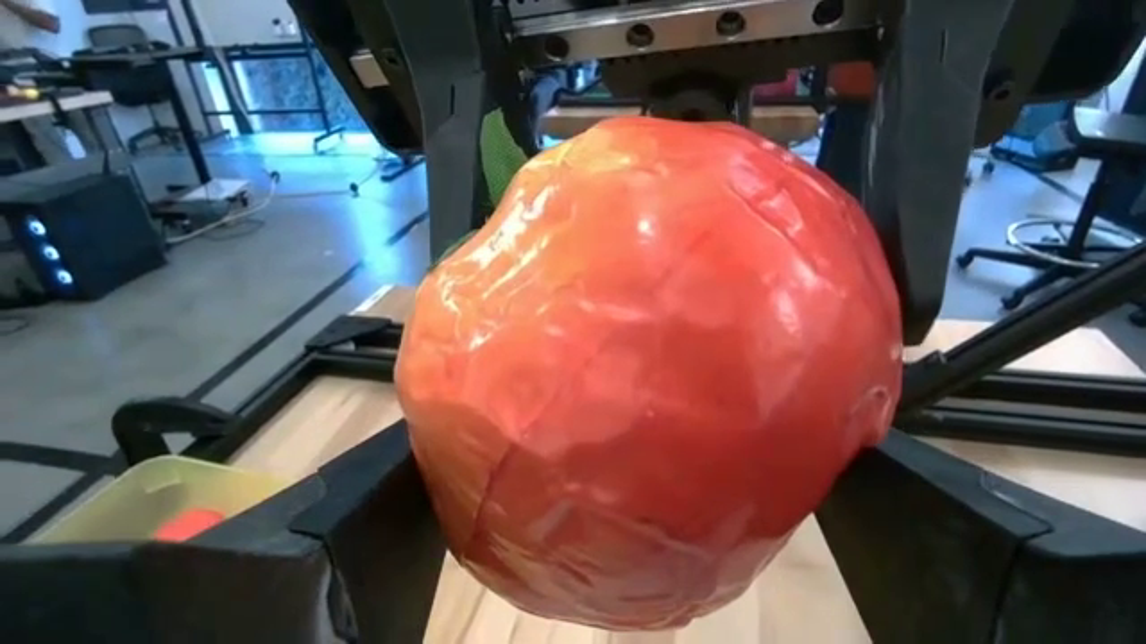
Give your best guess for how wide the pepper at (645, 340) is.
73 millimetres
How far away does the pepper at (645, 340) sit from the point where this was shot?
65 millimetres
